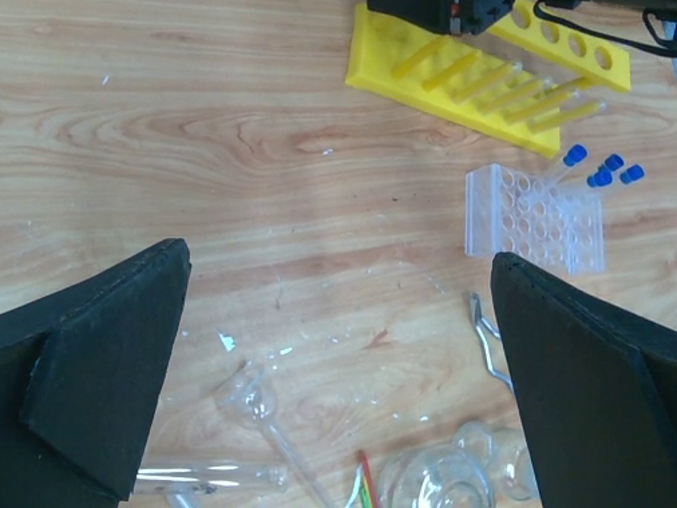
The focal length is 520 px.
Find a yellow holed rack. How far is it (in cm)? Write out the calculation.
Position in the image: (434, 74)
Edges: (356, 13), (581, 93)
Size in pixels = sqrt((581 - 356)^2 + (93 - 13)^2) = 239 px
Real size ≈ 20.4 cm
Depth = focal length * real size / size in pixels = 520 * 20.4 / 239 = 44.4 cm
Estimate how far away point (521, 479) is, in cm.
42.8
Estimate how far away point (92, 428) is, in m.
0.095
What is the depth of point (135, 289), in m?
0.112
